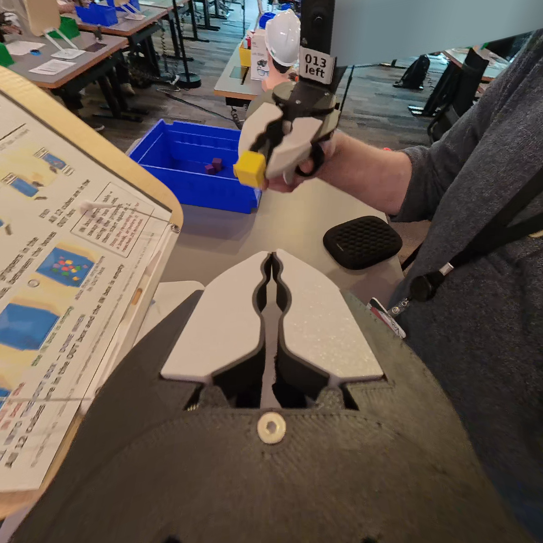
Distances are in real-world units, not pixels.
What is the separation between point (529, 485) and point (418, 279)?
220 mm

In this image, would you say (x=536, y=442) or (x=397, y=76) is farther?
(x=397, y=76)

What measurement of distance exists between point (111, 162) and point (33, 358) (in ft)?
0.74

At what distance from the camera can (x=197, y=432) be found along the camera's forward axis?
4.8cm

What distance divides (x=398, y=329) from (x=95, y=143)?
0.47 metres

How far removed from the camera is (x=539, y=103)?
21.1 centimetres

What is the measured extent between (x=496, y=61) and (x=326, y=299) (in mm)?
4058

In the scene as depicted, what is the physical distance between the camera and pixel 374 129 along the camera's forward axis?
310.2cm

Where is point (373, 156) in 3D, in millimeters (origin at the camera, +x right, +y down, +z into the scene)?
(158, -178, 353)

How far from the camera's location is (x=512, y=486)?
24.4cm

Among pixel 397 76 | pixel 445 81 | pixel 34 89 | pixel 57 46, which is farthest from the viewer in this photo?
pixel 397 76

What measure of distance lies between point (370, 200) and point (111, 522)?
1.450 ft

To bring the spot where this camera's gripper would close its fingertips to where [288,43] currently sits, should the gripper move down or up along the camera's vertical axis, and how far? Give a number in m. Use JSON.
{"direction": "up", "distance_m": 1.269}

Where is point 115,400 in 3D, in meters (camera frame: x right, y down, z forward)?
(-0.039, 0.033, 0.057)

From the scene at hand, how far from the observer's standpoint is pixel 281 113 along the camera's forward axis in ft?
0.78

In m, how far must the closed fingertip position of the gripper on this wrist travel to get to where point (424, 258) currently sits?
0.26

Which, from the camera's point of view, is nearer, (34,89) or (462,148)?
(34,89)

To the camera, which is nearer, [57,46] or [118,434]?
[118,434]

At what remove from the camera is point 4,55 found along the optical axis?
1.57 m

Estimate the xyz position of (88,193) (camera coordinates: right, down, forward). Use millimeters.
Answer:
(-197, -84, 246)

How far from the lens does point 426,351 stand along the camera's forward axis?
0.29 m

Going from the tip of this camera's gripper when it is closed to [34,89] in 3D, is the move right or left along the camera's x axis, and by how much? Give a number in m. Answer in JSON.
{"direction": "left", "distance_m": 0.249}

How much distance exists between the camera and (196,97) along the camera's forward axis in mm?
3211

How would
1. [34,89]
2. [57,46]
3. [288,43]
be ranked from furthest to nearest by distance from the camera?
[57,46] → [288,43] → [34,89]

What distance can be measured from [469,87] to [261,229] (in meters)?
2.49

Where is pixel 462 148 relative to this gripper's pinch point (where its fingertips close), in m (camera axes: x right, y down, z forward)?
(0.270, -0.164, 0.180)

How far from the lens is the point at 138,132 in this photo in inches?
101.72
